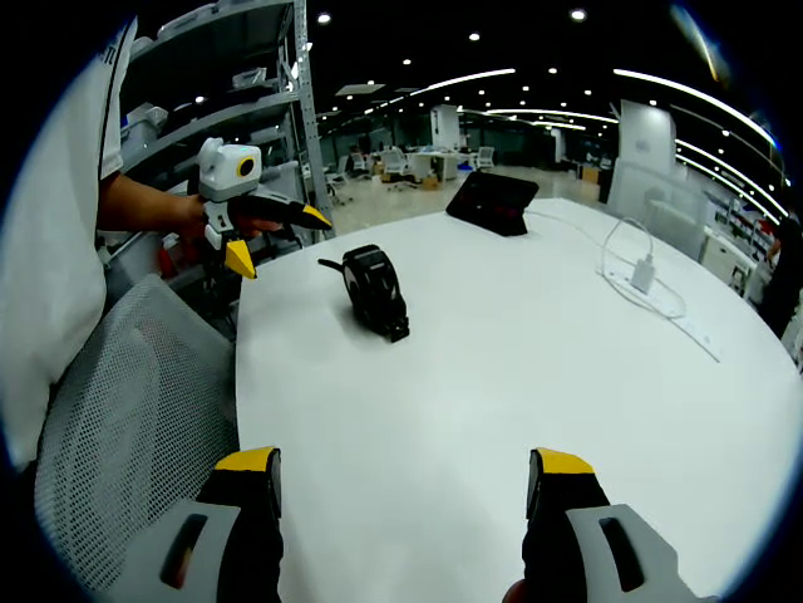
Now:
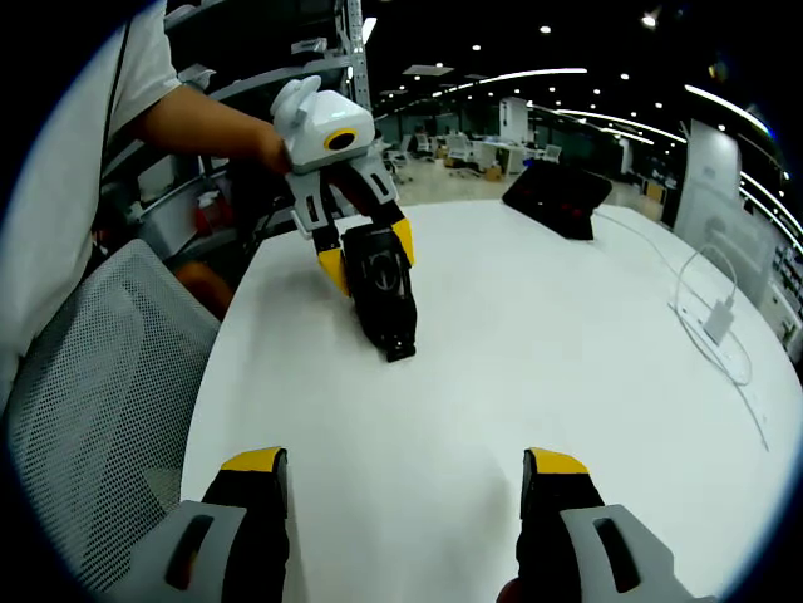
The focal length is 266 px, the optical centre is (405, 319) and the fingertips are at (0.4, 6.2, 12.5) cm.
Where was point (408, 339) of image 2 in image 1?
[404, 324]
